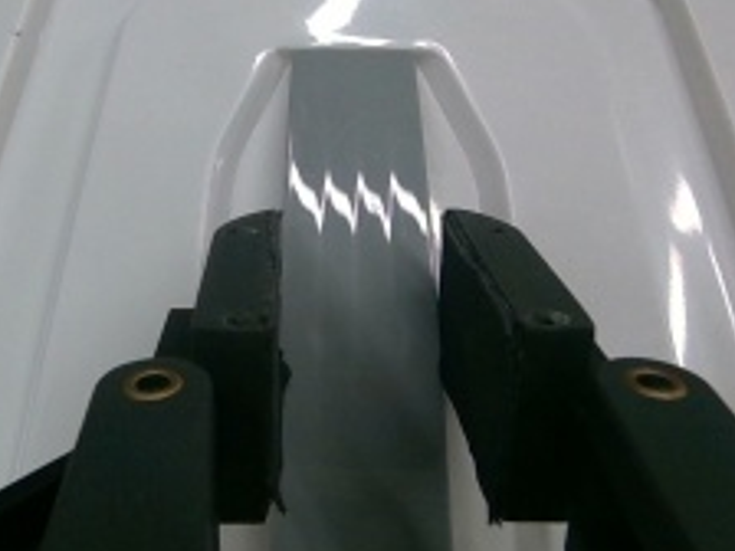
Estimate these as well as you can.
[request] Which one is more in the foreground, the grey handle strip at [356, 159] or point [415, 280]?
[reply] Point [415, 280] is nearer the lens.
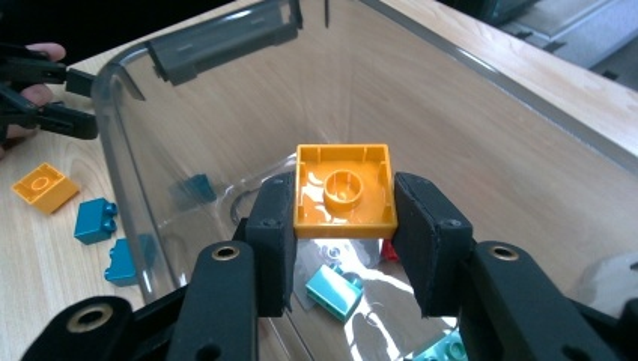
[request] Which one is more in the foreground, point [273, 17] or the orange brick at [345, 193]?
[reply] The orange brick at [345, 193] is nearer the lens.
